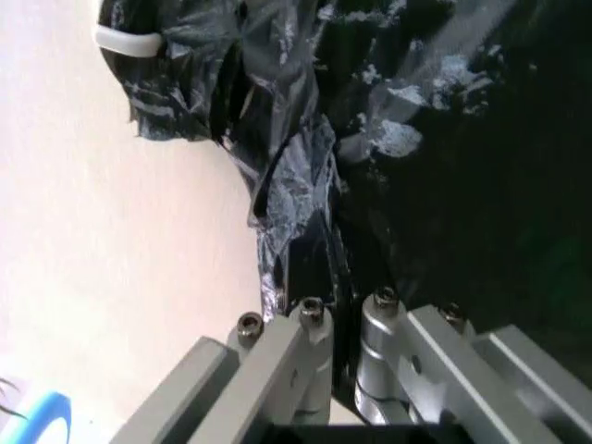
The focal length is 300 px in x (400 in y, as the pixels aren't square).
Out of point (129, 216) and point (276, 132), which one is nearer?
point (276, 132)

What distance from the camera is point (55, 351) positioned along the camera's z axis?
0.37 meters

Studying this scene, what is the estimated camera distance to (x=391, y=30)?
11.8cm

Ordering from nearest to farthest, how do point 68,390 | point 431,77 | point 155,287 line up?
point 431,77
point 155,287
point 68,390

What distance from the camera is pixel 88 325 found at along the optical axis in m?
0.32

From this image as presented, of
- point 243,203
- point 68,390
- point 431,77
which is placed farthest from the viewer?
point 68,390

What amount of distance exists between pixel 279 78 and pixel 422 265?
9.9 centimetres

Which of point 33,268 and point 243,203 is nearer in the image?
point 243,203

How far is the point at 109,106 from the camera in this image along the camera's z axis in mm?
175

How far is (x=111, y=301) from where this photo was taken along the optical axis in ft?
0.94

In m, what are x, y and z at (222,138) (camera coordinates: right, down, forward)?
(-0.038, -0.033, 0.157)

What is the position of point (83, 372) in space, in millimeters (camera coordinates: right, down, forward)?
(-275, 147, 386)

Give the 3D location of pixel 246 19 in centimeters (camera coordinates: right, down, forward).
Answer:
(-2.2, -7.1, 13.8)

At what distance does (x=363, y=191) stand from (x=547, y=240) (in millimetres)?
81

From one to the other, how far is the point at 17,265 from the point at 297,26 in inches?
12.71

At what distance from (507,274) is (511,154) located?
0.160 ft

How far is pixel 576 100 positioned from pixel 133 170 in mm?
226

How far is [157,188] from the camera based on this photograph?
0.658 feet

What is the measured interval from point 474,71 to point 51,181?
10.61 inches

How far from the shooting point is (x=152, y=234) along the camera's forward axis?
0.741 ft

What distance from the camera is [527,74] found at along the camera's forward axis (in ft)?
0.34

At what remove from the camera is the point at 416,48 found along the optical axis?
117 mm

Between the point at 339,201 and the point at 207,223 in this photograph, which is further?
the point at 207,223
